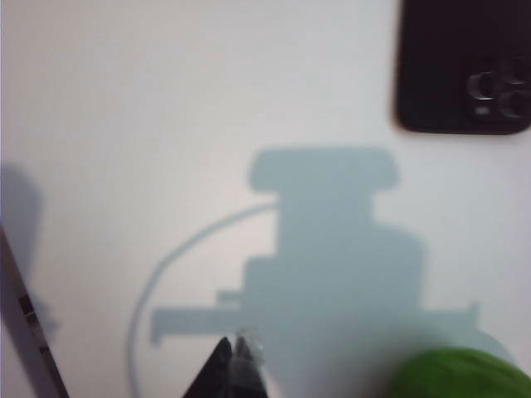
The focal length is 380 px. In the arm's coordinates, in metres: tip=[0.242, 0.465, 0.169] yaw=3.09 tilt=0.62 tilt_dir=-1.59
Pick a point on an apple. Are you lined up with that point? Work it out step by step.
Apple: at (460, 376)
Going straight down, the gripper lands at: (262, 275)
Gap right in the image ≈ 0.094 m
Gap up in the image ≈ -0.036 m
Image right, in the arm's axes = (cos(yaw), sin(yaw)) = (cos(3.09), sin(3.09)) = (-0.999, 0.052)
Image up, in the arm's axes = (-sin(yaw), cos(yaw)) = (-0.052, -0.999)
Move = gap right · image right + gap up · image up = 0.094 · (-0.999, 0.052) + (-0.036) · (-0.052, -0.999) = (-0.092, 0.041) m
Goal = tip + move = (0.242, 0.465) + (-0.092, 0.041) = (0.150, 0.506) m
Length of the move = √((-0.092)² + 0.041²) = 0.101 m
Lined up (within 0.02 m)? 0.101 ≥ 0.02, so no
